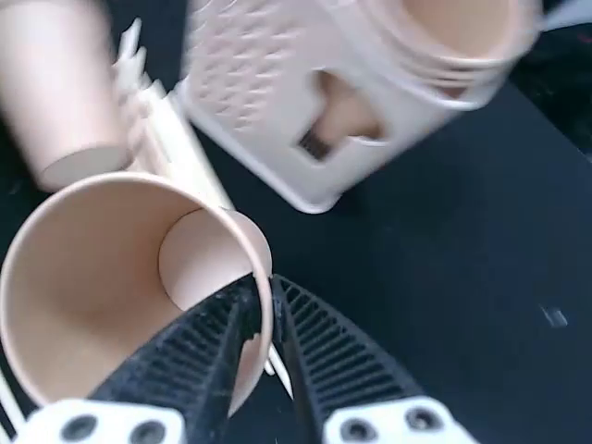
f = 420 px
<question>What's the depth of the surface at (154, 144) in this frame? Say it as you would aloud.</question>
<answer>Eleven inches.</answer>
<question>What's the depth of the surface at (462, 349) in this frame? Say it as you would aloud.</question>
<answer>Twelve inches.</answer>
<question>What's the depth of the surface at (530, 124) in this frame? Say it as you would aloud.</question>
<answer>Fifteen inches.</answer>
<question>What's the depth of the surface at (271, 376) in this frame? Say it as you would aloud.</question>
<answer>Eleven inches.</answer>
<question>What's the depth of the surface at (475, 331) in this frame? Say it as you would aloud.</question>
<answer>Thirteen inches.</answer>
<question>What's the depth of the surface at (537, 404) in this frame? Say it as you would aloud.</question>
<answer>Thirteen inches.</answer>
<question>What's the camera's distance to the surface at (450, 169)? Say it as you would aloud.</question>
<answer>Fourteen inches.</answer>
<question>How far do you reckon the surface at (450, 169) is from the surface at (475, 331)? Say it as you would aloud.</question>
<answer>Five inches.</answer>
